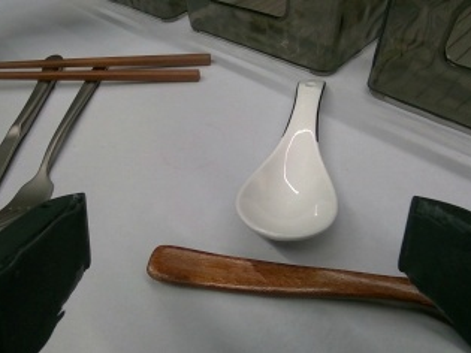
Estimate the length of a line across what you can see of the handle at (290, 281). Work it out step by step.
True span ≈ 1.2 cm
Opposite edges: (288, 296), (293, 264)
Apparent span = √((293 − 288)² + (296 − 264)²) = 32 px
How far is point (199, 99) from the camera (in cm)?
22.4
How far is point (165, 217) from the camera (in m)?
0.163
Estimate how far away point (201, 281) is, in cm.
13.3
